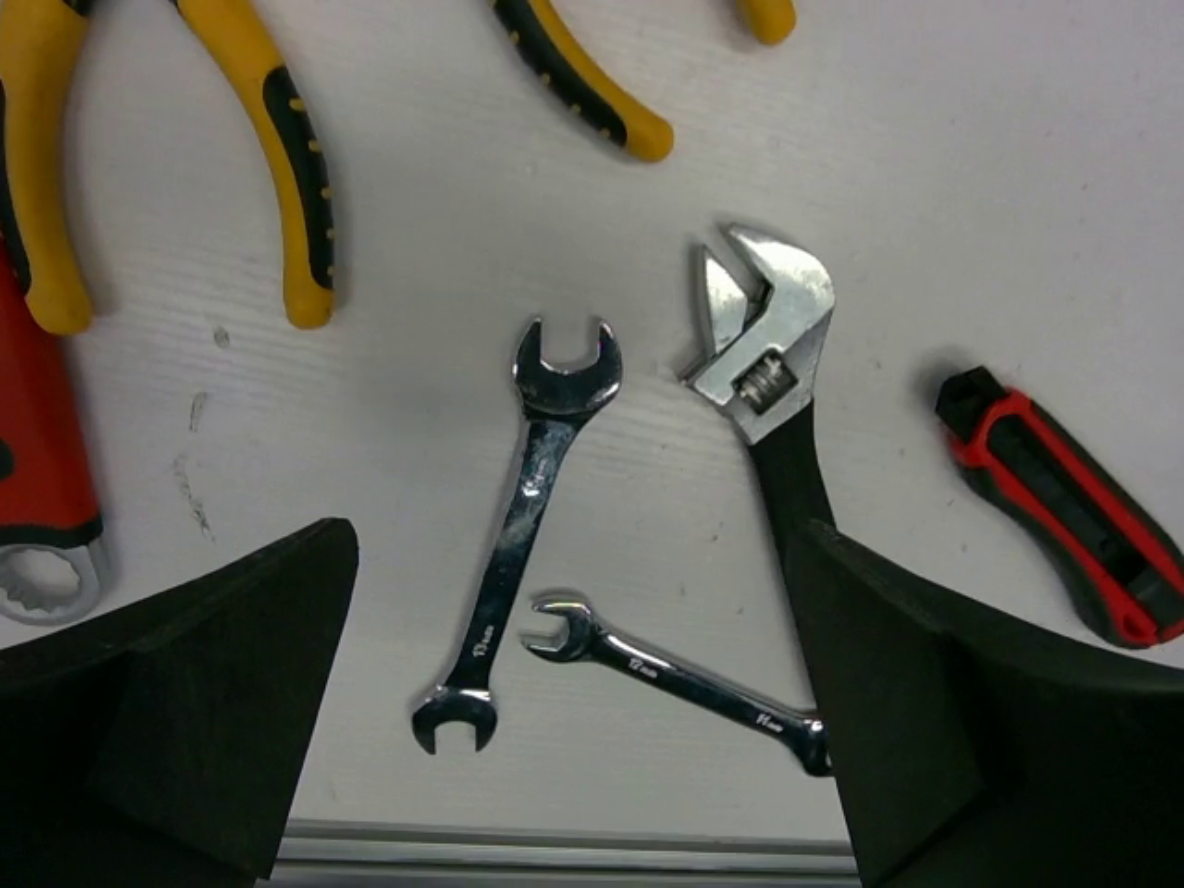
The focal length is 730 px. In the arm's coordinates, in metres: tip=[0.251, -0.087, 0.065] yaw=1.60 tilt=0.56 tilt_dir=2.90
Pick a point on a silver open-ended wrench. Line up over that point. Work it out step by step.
Silver open-ended wrench: pixel (561, 398)
Spot straight below the gripper: (539, 435)
Error right in the image ≈ 0.006 m
Error up in the image ≈ 0.011 m
Image right, in the arm's axes = (cos(yaw), sin(yaw)) = (cos(1.60), sin(1.60)) = (-0.029, 1.000)
Image up, in the arm's axes = (-sin(yaw), cos(yaw)) = (-1.000, -0.029)
Move = error right · image right + error up · image up = 0.006 · (-0.029, 1.000) + 0.011 · (-1.000, -0.029) = (-0.011, 0.006) m
Target = tip + move = (0.251, -0.087) + (-0.011, 0.006) = (0.240, -0.081) m
Length of the move = √((-0.011)² + 0.006²) = 0.013 m
Lined up before moving (within 0.02 m)? 0.013 < 0.02, so yes
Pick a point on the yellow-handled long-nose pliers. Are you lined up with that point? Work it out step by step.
Yellow-handled long-nose pliers: pixel (39, 248)
Spot straight below the gripper: (539, 435)
Error right in the image ≈ -0.112 m
Error up in the image ≈ 0.056 m
Image right, in the arm's axes = (cos(yaw), sin(yaw)) = (cos(1.60), sin(1.60)) = (-0.029, 1.000)
Image up, in the arm's axes = (-sin(yaw), cos(yaw)) = (-1.000, -0.029)
Move = error right · image right + error up · image up = -0.112 · (-0.029, 1.000) + 0.056 · (-1.000, -0.029) = (-0.053, -0.114) m
Target = tip + move = (0.251, -0.087) + (-0.053, -0.114) = (0.198, -0.201) m
Length of the move = √((-0.053)² + (-0.114)²) = 0.126 m
Lined up (within 0.02 m)? 0.126 ≥ 0.02, so no
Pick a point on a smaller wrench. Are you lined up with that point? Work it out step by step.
Smaller wrench: pixel (585, 639)
Spot straight below the gripper: (539, 435)
Error right in the image ≈ 0.013 m
Error up in the image ≈ -0.072 m
Image right, in the arm's axes = (cos(yaw), sin(yaw)) = (cos(1.60), sin(1.60)) = (-0.029, 1.000)
Image up, in the arm's axes = (-sin(yaw), cos(yaw)) = (-1.000, -0.029)
Move = error right · image right + error up · image up = 0.013 · (-0.029, 1.000) + (-0.072) · (-1.000, -0.029) = (0.072, 0.015) m
Target = tip + move = (0.251, -0.087) + (0.072, 0.015) = (0.323, -0.072) m
Length of the move = √(0.072² + 0.015²) = 0.074 m
Lined up (within 0.02 m)? 0.074 ≥ 0.02, so no
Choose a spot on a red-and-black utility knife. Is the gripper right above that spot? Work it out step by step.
Red-and-black utility knife: pixel (1120, 565)
Spot straight below the gripper: (539, 435)
Error right in the image ≈ 0.201 m
Error up in the image ≈ -0.058 m
Image right, in the arm's axes = (cos(yaw), sin(yaw)) = (cos(1.60), sin(1.60)) = (-0.029, 1.000)
Image up, in the arm's axes = (-sin(yaw), cos(yaw)) = (-1.000, -0.029)
Move = error right · image right + error up · image up = 0.201 · (-0.029, 1.000) + (-0.058) · (-1.000, -0.029) = (0.052, 0.203) m
Target = tip + move = (0.251, -0.087) + (0.052, 0.203) = (0.303, 0.116) m
Length of the move = √(0.052² + 0.203²) = 0.210 m
Lined up (within 0.02 m)? 0.210 ≥ 0.02, so no
